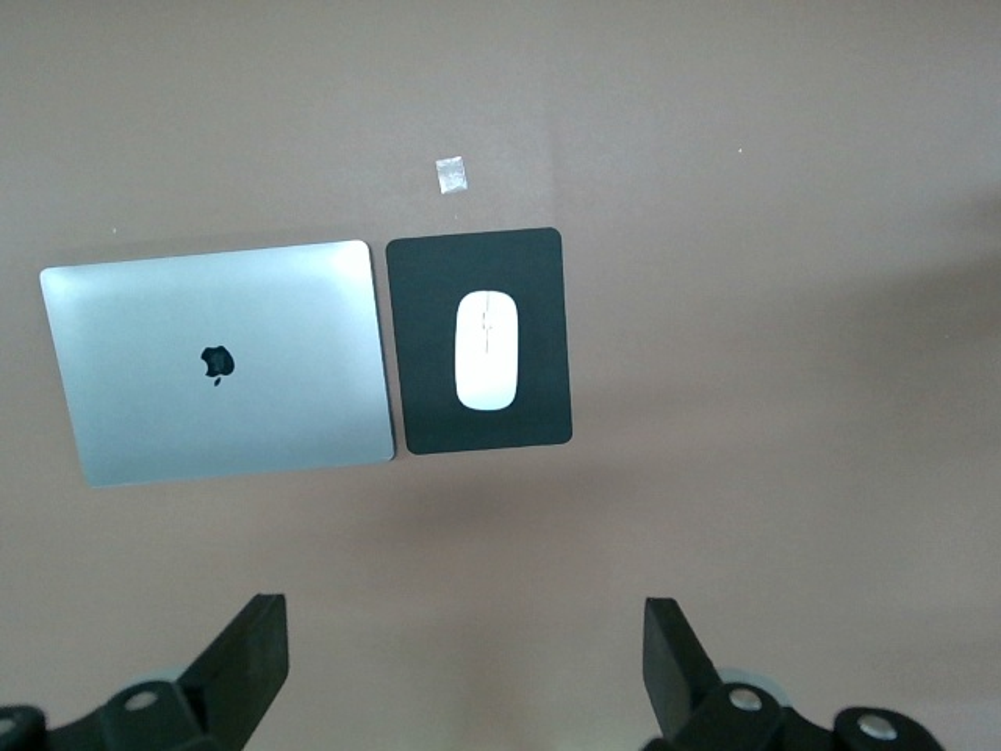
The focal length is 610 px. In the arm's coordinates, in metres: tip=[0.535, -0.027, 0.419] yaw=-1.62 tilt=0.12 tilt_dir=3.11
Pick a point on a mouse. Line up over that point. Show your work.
Mouse: at (485, 349)
Spot straight below the gripper: (493, 357)
Gap right in the picture ≈ -0.006 m
Gap up in the picture ≈ 0.009 m
Picture right, in the arm's axes = (cos(yaw), sin(yaw)) = (cos(-1.62), sin(-1.62)) = (-0.049, -0.999)
Picture up, in the arm's axes = (-sin(yaw), cos(yaw)) = (0.999, -0.049)
Move = gap right · picture right + gap up · picture up = -0.006 · (-0.049, -0.999) + 0.009 · (0.999, -0.049) = (0.009, 0.006) m
New position = tip + move = (0.535, -0.027) + (0.009, 0.006) = (0.544, -0.021) m
Length of the move = √(0.009² + 0.006²) = 0.011 m
Lined up already (within 0.02 m)? 0.011 < 0.02, so yes
